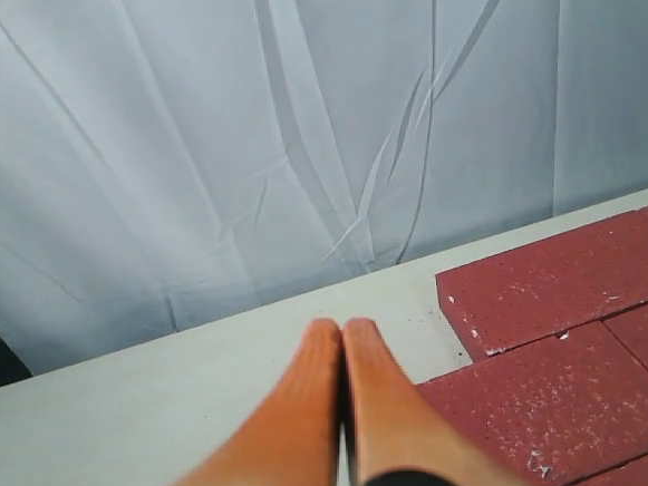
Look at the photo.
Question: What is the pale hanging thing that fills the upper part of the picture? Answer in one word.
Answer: Curtain

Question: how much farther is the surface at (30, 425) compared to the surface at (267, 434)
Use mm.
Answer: 529mm

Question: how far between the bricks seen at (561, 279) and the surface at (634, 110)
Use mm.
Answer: 259mm

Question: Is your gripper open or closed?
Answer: My gripper is closed, with its two orange fingers pressed together.

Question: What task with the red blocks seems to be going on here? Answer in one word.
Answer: Stacking

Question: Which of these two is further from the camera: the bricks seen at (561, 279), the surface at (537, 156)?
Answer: the surface at (537, 156)

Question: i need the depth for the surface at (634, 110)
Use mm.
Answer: 663mm

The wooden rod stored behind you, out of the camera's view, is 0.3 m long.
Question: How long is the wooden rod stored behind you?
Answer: The wooden rod is 0.3 m long.

